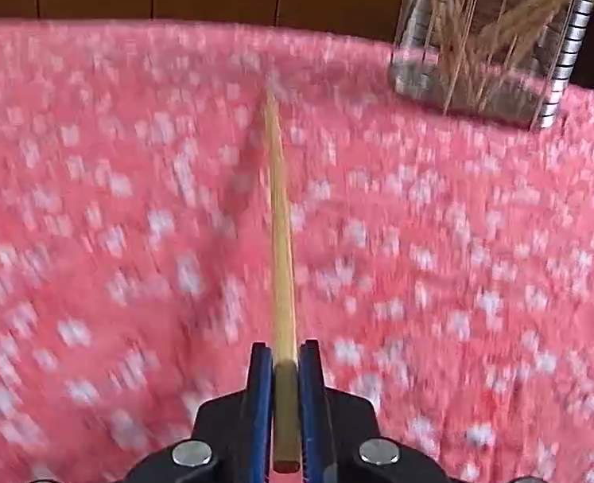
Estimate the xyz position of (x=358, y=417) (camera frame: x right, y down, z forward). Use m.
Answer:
(0.011, 0.032, 0.085)

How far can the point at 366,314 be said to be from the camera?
18.0 centimetres

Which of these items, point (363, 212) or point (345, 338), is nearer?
point (345, 338)

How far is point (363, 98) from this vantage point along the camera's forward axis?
0.34 metres

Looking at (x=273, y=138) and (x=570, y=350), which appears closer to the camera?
(x=570, y=350)

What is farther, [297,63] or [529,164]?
[297,63]

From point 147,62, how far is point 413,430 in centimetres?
31.7

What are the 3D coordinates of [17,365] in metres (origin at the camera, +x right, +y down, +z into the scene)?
(-0.091, 0.041, 0.139)

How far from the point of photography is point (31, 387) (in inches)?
5.29

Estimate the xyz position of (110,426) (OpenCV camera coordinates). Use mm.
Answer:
(-55, 55, 131)

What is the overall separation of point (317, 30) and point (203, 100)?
48.80 inches

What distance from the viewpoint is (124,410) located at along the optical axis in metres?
0.14

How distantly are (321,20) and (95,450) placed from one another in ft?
4.78

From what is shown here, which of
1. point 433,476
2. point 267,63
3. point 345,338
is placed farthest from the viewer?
point 267,63

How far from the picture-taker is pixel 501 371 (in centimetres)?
16.6

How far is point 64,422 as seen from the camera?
0.13 meters

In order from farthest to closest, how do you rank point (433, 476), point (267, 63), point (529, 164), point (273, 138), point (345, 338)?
point (267, 63) → point (529, 164) → point (273, 138) → point (345, 338) → point (433, 476)

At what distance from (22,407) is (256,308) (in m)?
0.09

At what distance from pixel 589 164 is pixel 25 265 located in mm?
367

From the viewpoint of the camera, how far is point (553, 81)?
12.85 inches

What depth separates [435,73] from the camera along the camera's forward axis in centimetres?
32.9

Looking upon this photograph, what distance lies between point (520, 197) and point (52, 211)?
247mm

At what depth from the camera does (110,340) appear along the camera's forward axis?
0.15 metres
